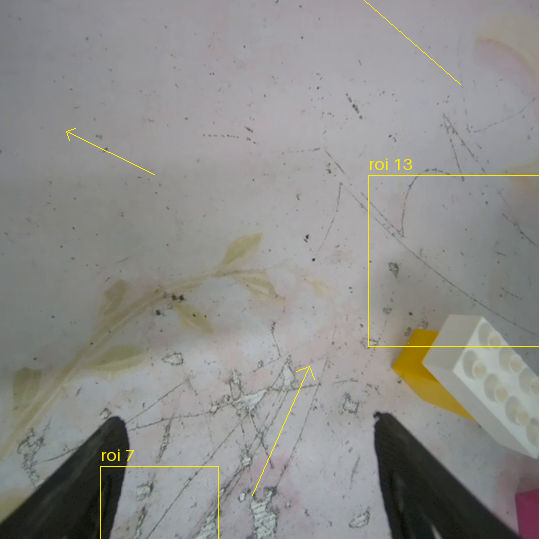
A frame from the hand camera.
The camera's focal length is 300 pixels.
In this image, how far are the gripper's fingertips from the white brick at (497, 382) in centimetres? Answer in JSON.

{"answer_cm": 12.7}

